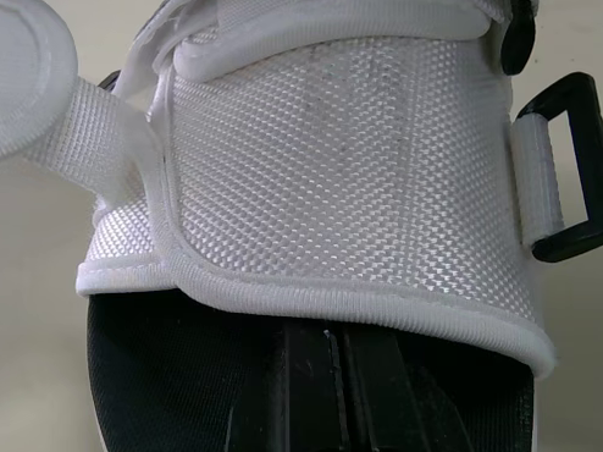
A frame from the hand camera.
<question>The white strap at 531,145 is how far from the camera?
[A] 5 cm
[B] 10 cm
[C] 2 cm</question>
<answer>B</answer>
